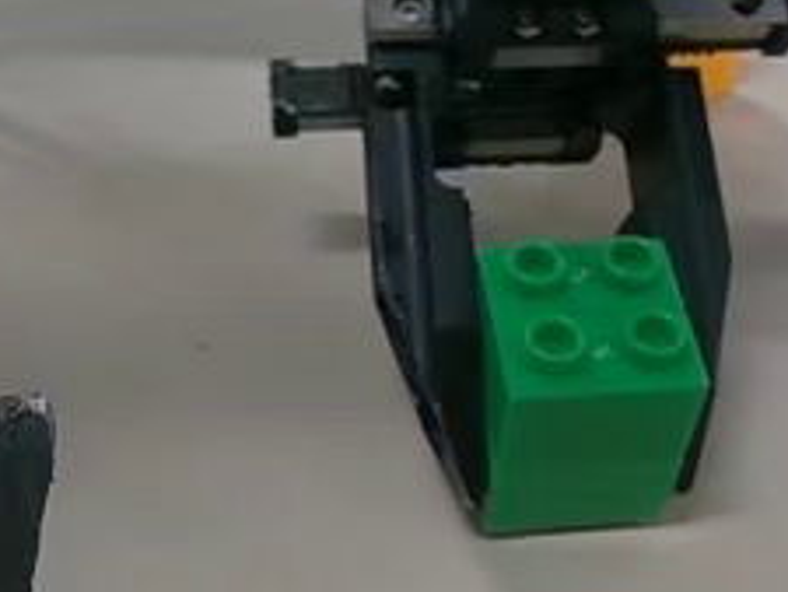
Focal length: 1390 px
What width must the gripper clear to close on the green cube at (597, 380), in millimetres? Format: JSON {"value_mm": 33}
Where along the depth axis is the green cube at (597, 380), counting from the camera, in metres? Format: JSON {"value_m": 0.210}
